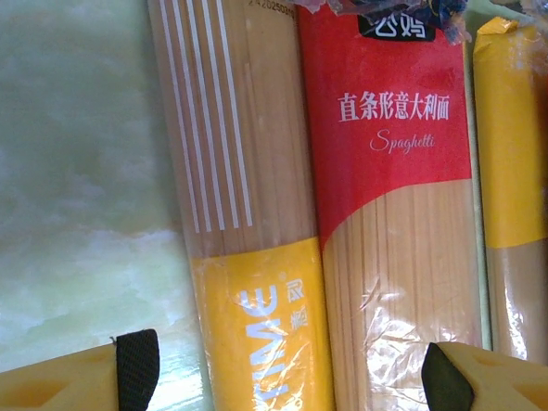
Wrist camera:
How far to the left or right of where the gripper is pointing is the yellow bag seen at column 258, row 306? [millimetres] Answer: I'd say 13 mm to the left.
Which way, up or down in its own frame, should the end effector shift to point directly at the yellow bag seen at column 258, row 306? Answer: Go down.
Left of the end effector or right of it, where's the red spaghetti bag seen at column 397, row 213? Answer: Going by the photo, right.
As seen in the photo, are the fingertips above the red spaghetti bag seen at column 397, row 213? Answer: No.
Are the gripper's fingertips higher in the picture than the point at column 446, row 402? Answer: Yes.
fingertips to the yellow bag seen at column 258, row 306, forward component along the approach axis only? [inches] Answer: Something like 1.8 in.
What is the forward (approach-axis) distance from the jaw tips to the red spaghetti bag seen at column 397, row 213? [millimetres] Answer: 77 mm more.
